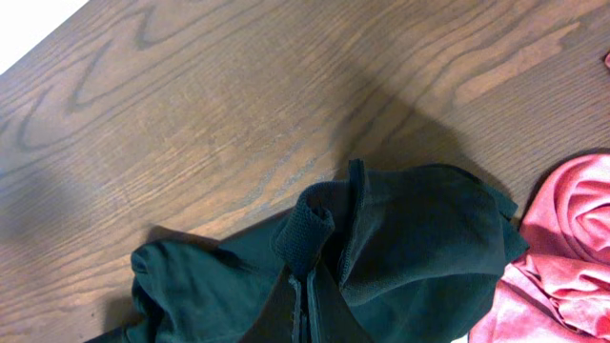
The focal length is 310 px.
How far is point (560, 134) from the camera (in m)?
0.28
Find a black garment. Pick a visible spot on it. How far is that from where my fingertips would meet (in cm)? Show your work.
Where the fingertips would meet: at (301, 283), depth ≈ 9.5 cm
Black garment: at (318, 261), depth ≈ 9.0 cm
Ahead = object depth − fingertip depth = 9.0 − 9.5 = -0.5 cm
Right of the fingertips ≈ 0.5 cm
Down from the fingertips ≈ -0.8 cm
Straight-line distance = √(ahead² + right² + down²) = √((-0.5)² + 0.5² + (-0.8)²) = 1.1 cm
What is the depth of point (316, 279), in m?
0.08
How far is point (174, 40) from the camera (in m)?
0.37
